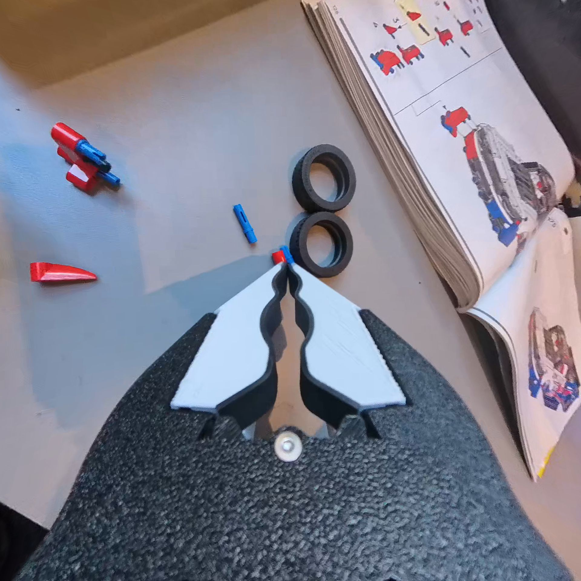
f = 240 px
d_depth(the open instruction booklet at pixel (456, 126), the loose blue pin at pixel (245, 223)): 4.7 cm.
the wedge at pixel (61, 272) observed depth: 11.2 cm.
measured depth of the point at (271, 139): 15.6 cm.
the point at (155, 484) z distance from camera: 4.6 cm.
distance from camera to the point at (549, 472): 30.6 cm.
which nearer the point at (211, 371) or the point at (20, 506): The point at (211, 371).
measured depth of the point at (234, 434): 5.7 cm.
true distance the loose blue pin at pixel (245, 223) to the wedge at pixel (61, 272): 9.1 cm.
